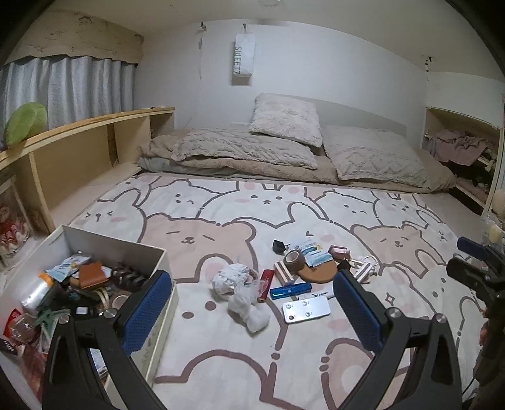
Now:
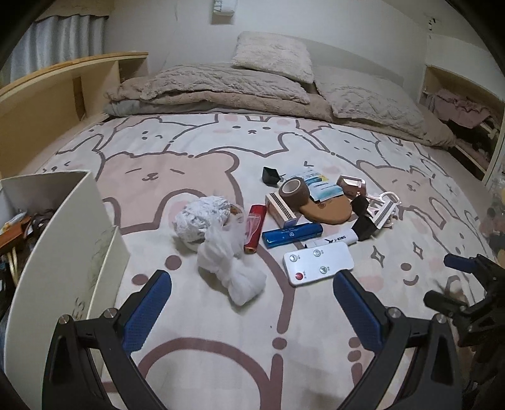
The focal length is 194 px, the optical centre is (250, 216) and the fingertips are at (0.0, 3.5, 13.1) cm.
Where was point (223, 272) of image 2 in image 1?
[244, 313]
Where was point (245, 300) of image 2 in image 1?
[256, 329]
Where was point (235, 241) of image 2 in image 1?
[252, 295]
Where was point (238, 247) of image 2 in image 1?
[254, 299]
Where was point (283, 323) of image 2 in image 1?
[279, 345]
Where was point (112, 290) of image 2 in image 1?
[169, 321]
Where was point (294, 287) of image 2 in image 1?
[288, 324]
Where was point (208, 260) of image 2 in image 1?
[235, 306]
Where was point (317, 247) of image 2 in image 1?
[305, 300]
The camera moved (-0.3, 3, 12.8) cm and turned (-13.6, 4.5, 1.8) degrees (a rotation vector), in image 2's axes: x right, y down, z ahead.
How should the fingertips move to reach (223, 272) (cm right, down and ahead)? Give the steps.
Same point in image 1: (244, 313)
Lens distortion: too large to triangulate
Estimated depth ≈ 17.3 cm
Right of the camera ≈ -2.5 cm
Down from the camera ≈ 5.2 cm
Offset = (right, down, depth) - fingertips = (-2.5, 5.2, 17.3) - (0.0, 3.5, 13.1) = (-2.5, 1.7, 4.2) cm
Would the fingertips close on that exact spot? no
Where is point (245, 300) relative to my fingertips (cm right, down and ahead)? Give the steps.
Same point in image 1: (256, 329)
Lens distortion: too large to triangulate
Estimated depth ≈ 16.5 cm
Right of the camera ≈ -0.5 cm
Down from the camera ≈ 7.6 cm
Offset = (right, down, depth) - fingertips = (-0.5, 7.6, 16.5) - (0.0, 3.5, 13.1) = (-0.5, 4.1, 3.4) cm
Would the fingertips close on that exact spot? no
